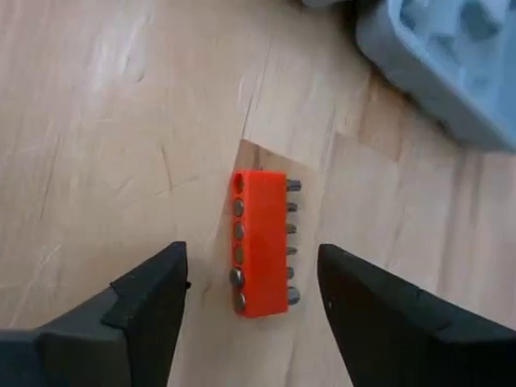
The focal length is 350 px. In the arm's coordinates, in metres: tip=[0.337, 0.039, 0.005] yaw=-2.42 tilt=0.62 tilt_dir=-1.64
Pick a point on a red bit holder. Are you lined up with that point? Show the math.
Red bit holder: pixel (261, 242)
Spot straight below the gripper: (248, 257)
Gap right in the image: about 0.005 m
Gap up in the image: about 0.004 m
Image right, in the arm's axes = (cos(yaw), sin(yaw)) = (cos(-2.42), sin(-2.42)) = (-0.751, -0.661)
Image up, in the arm's axes = (-sin(yaw), cos(yaw)) = (0.661, -0.751)
Move = gap right * image right + gap up * image up = 0.005 * (-0.751, -0.661) + 0.004 * (0.661, -0.751) = (-0.001, -0.006) m
Goal = tip + move = (0.337, 0.039) + (-0.001, -0.006) = (0.336, 0.033) m
Length of the move = sqrt((-0.001)^2 + (-0.006)^2) = 0.006 m
Lined up (within 0.02 m)? 0.006 < 0.02, so yes
